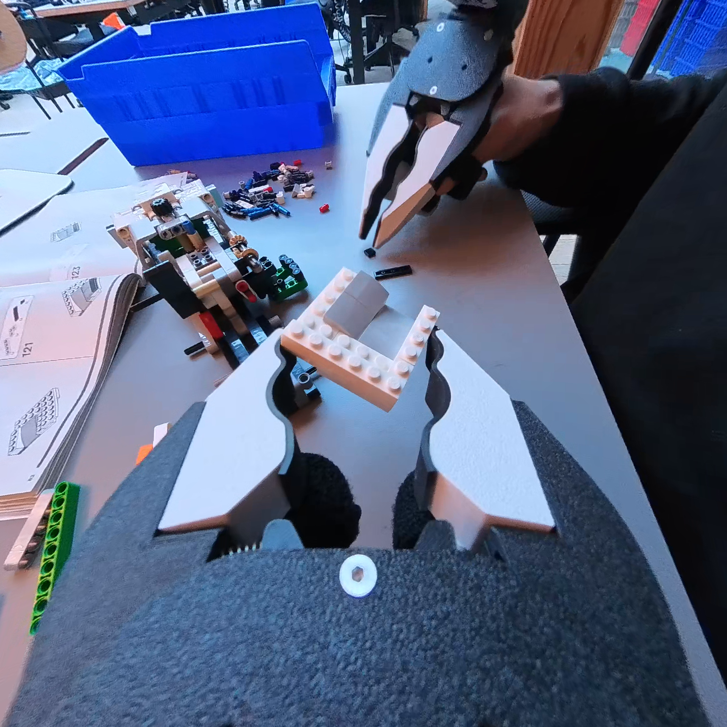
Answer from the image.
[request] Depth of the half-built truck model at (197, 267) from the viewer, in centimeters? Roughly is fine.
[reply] 21 cm.
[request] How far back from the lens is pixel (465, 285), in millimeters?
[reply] 248 mm.
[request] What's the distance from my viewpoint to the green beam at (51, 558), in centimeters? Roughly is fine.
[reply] 15 cm.
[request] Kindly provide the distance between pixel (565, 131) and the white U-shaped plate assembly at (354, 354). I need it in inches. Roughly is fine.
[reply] 12 in.
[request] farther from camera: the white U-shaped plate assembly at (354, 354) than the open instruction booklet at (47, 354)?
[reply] Nope.
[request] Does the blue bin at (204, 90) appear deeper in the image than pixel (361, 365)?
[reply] Yep.
